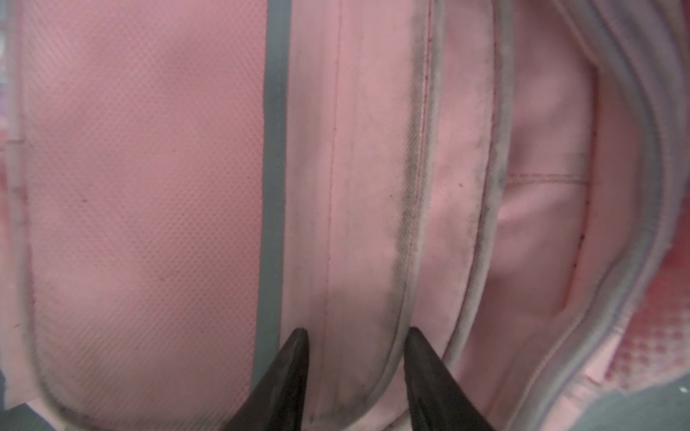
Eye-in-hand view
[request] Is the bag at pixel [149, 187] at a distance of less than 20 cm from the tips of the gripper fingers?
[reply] Yes
